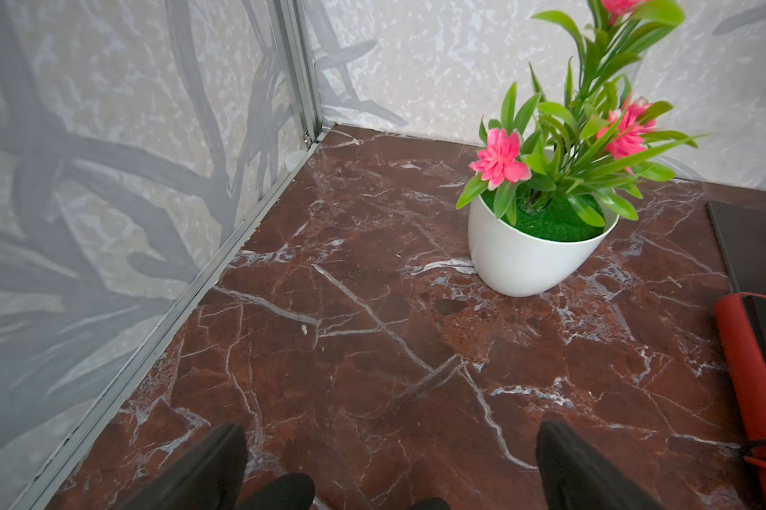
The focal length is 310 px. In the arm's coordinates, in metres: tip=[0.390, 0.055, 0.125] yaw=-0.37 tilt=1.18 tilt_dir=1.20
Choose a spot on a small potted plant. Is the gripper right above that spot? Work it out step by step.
Small potted plant: pixel (578, 183)
Where the gripper would land: (390, 489)
Error right in the picture ~ 0.107 m
Error up in the picture ~ 0.121 m
Picture right, in the arm's axes = (cos(yaw), sin(yaw)) = (cos(-0.37), sin(-0.37)) = (0.932, -0.362)
Picture up, in the arm's axes = (-sin(yaw), cos(yaw)) = (0.362, 0.932)
Move = error right * picture right + error up * picture up = 0.107 * (0.932, -0.362) + 0.121 * (0.362, 0.932) = (0.144, 0.074) m
New position = tip + move = (0.390, 0.055) + (0.144, 0.074) = (0.534, 0.129) m
Length of the move = sqrt(0.144**2 + 0.074**2) = 0.162 m
Lined up (within 0.02 m)? 0.162 >= 0.02, so no
